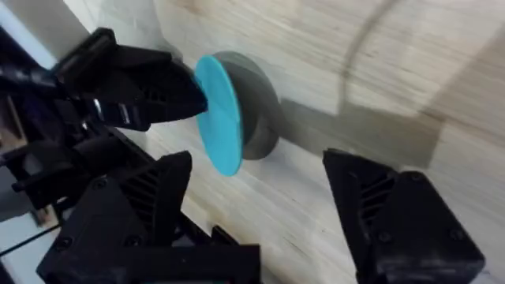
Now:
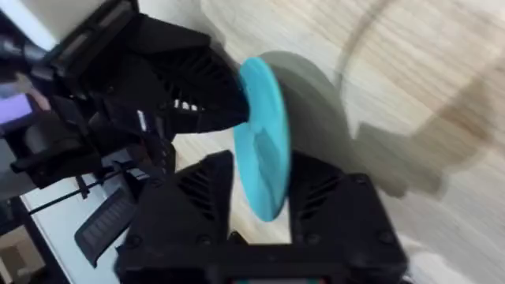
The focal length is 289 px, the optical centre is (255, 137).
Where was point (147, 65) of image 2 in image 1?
[123, 74]
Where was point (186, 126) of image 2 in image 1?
[157, 115]
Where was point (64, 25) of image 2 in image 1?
[61, 50]
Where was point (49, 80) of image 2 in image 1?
[52, 86]
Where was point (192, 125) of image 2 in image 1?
[161, 114]
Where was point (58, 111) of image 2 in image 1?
[59, 115]
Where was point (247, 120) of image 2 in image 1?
[206, 110]
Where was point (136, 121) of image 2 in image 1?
[120, 116]
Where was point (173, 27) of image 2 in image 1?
[142, 49]
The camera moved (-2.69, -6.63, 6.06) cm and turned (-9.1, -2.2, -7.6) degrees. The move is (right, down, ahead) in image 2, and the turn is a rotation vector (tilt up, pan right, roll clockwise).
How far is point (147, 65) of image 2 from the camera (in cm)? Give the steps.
In image 1: (123, 74)
Lens distortion: small
With the camera's turn undone = (123, 74) rotated by (9.1, 2.2, 7.6) degrees = (142, 8)
Parallax in y = 8 - 65 = -57 px
Pixels from centre = 8 - 137 = -129 px
Depth = (focal length * move down - pixels from centre * move ahead) / parallax = (289 * (-6.63) - (-129) * 6.06) / (-57) = (-1916.07 - (-781.74)) / (-57) = -1134.33 / (-57) = 19.9 cm
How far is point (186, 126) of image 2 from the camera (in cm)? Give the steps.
In image 1: (157, 115)
Lens distortion: small
With the camera's turn undone = (157, 115) rotated by (9.1, 2.2, 7.6) degrees = (173, 56)
Parallax in y = 56 - 126 = -70 px
Pixels from centre = 56 - 137 = -81 px
Depth = (focal length * move down - pixels from centre * move ahead) / parallax = (289 * (-6.63) - (-81) * 6.06) / (-70) = (-1916.07 - (-490.86)) / (-70) = -1425.21 / (-70) = 20.4 cm
